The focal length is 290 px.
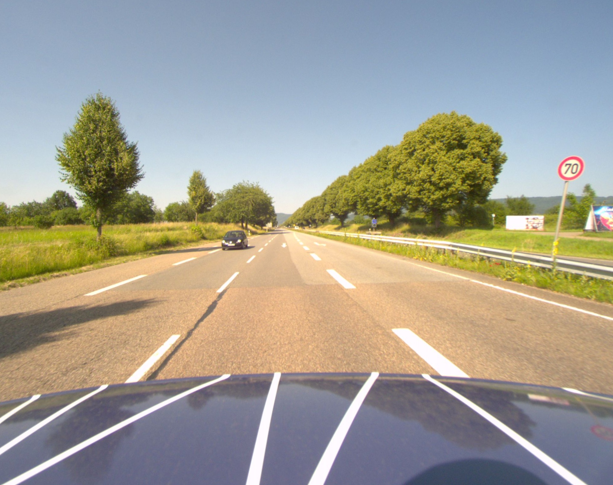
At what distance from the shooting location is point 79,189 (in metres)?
14.9

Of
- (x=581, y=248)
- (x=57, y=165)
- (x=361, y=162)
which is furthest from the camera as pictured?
(x=361, y=162)

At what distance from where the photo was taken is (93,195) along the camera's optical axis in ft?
50.5

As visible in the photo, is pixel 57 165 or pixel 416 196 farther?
pixel 416 196

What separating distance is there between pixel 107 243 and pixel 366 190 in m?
46.4

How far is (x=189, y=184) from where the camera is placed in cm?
3415

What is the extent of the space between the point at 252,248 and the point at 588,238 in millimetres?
26012

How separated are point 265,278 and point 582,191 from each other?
170 ft

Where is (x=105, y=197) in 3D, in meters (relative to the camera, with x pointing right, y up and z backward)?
(-11.90, 2.64, -15.77)

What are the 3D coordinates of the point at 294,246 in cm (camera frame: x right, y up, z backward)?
(-109, -32, -2215)

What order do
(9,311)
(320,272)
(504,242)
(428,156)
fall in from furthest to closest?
(428,156) > (504,242) > (320,272) > (9,311)

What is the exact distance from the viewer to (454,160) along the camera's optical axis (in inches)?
1387

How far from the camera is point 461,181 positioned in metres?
36.0

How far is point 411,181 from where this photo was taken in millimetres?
37513

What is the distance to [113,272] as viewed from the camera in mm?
11425

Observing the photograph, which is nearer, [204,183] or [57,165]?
[57,165]

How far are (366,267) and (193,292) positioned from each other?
20.7 ft

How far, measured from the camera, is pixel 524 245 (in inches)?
907

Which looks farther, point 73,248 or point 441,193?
point 441,193

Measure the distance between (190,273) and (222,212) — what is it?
49537 mm

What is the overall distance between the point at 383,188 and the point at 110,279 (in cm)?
4115

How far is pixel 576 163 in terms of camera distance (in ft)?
24.7

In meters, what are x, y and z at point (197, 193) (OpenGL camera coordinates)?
(-13.66, 6.09, -34.23)
